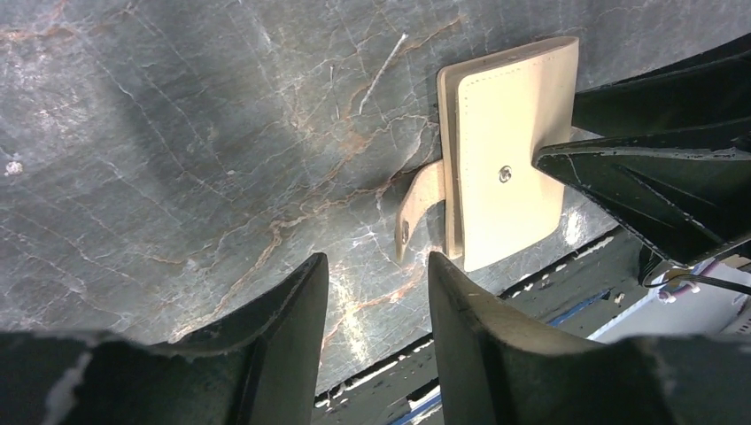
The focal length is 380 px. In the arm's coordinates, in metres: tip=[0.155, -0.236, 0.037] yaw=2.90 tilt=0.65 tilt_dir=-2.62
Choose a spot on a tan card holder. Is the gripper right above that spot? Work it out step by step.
Tan card holder: at (507, 90)
Spot straight below the gripper: (344, 229)
Offset right in the picture ≈ 0.070 m
Offset up in the picture ≈ 0.058 m
Picture right, in the arm's axes = (cos(yaw), sin(yaw)) = (cos(2.90), sin(2.90)) = (-0.971, 0.239)
Picture up, in the arm's axes = (-sin(yaw), cos(yaw)) = (-0.239, -0.971)
Move = offset right × picture right + offset up × picture up = 0.070 × (-0.971, 0.239) + 0.058 × (-0.239, -0.971) = (-0.082, -0.040) m
Goal = tip + move = (0.155, -0.236) + (-0.082, -0.040) = (0.073, -0.276) m
Length of the move = √((-0.082)² + (-0.040)²) = 0.091 m
Lined up (within 0.02 m)? 0.091 ≥ 0.02, so no
